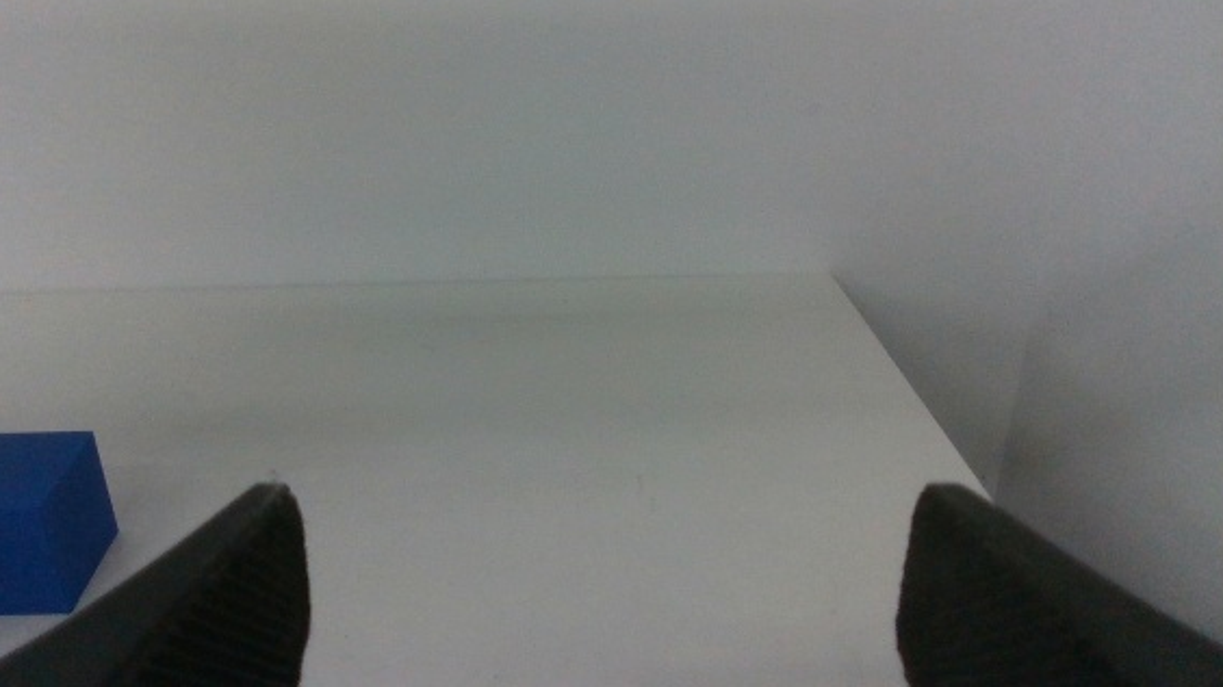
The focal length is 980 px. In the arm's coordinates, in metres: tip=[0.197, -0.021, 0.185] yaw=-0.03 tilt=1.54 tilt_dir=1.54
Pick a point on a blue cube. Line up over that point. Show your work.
Blue cube: at (9, 521)
Spot straight below the gripper: below the image
Error right in the image: about -0.203 m
Error up in the image: about 0.198 m
Image right, in the arm's axes = (cos(yaw), sin(yaw)) = (cos(-0.03), sin(-0.03)) = (1.000, -0.030)
Image up, in the arm's axes = (-sin(yaw), cos(yaw)) = (0.030, 1.000)
Move = error right * image right + error up * image up = -0.203 * (1.000, -0.030) + 0.198 * (0.030, 1.000) = (-0.197, 0.204) m
New position = tip + move = (0.197, -0.021) + (-0.197, 0.204) = (0.000, 0.183) m
Distance to move = sqrt((-0.197)^2 + 0.204^2) = 0.284 m
Lined up before moving (within 0.02 m)? 0.284 >= 0.02, so no
